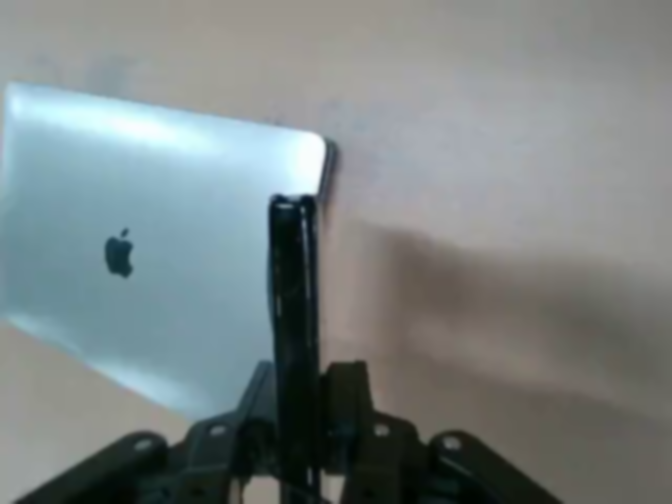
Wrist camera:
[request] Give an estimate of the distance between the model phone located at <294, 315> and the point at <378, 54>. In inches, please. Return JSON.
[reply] {"estimate_in": 6.9}
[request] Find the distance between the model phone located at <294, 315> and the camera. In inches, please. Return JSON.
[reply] {"estimate_in": 4.1}
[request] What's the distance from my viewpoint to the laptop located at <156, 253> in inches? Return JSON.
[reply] {"estimate_in": 11.2}
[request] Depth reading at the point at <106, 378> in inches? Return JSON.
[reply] {"estimate_in": 12.9}
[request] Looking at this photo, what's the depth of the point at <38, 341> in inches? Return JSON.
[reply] {"estimate_in": 14.1}
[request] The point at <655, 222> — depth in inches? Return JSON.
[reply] {"estimate_in": 7.0}
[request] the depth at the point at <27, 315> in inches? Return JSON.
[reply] {"estimate_in": 13.9}
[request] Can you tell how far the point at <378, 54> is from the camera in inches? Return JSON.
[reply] {"estimate_in": 8.7}
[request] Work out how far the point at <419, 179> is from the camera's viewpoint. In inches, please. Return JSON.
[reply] {"estimate_in": 8.6}
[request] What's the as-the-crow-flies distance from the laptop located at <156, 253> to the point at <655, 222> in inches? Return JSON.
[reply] {"estimate_in": 11.4}
